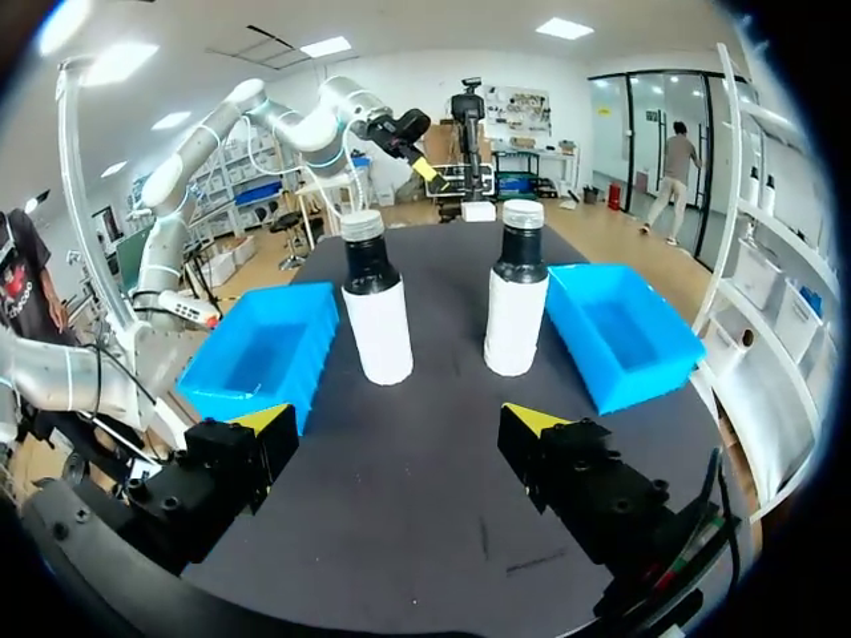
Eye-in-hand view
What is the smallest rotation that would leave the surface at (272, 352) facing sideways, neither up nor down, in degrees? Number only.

89

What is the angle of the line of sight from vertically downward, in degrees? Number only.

53

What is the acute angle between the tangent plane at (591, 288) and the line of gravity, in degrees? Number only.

5

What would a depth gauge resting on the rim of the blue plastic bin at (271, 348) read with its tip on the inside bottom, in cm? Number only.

7.0

